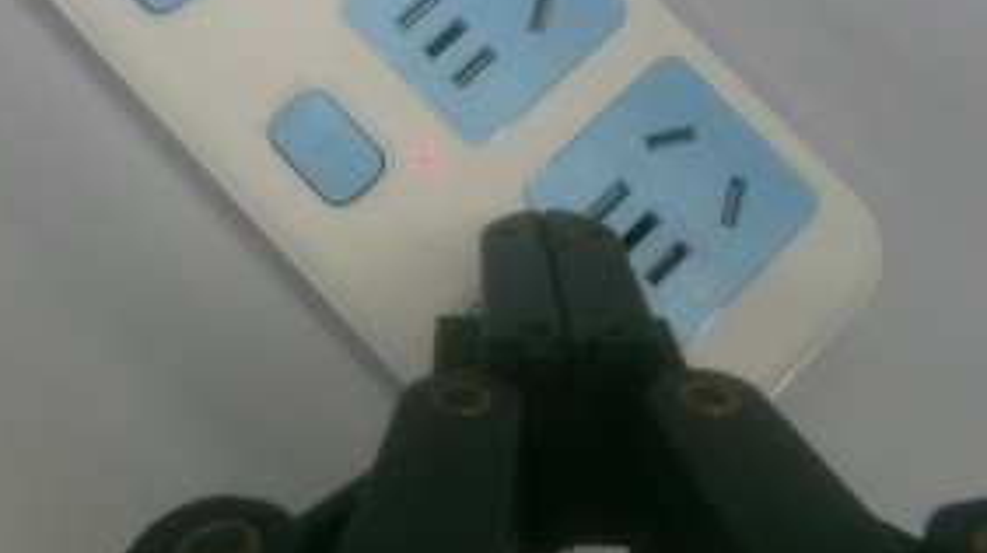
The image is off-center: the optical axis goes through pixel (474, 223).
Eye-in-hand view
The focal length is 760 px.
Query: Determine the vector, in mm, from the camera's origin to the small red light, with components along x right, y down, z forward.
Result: (-8, -10, 118)
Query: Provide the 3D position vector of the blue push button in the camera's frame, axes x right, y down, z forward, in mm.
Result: (-23, -12, 118)
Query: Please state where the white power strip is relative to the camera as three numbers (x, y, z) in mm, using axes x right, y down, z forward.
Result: (-34, -24, 119)
